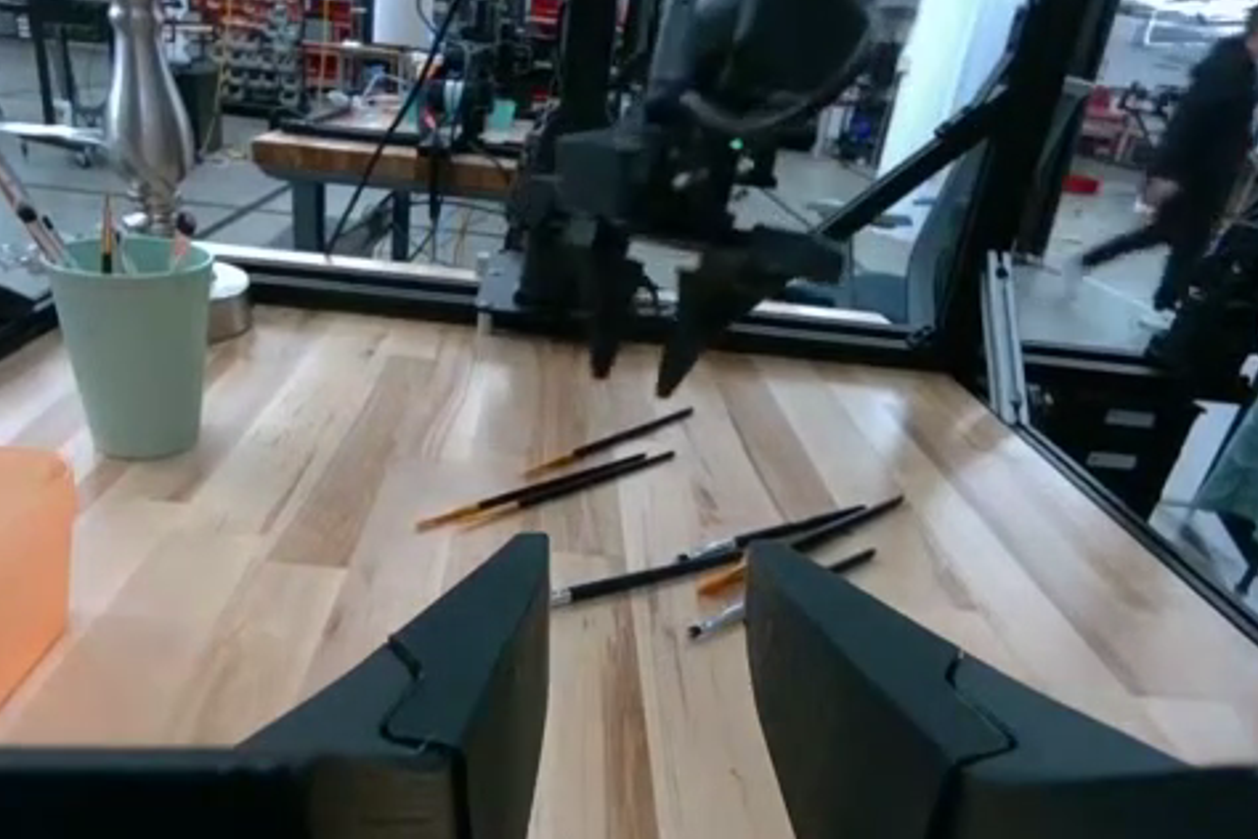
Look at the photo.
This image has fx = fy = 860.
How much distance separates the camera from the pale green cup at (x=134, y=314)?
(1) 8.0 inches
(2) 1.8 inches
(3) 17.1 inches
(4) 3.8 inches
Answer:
(3)
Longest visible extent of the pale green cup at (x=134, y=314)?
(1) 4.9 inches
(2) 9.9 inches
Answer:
(1)
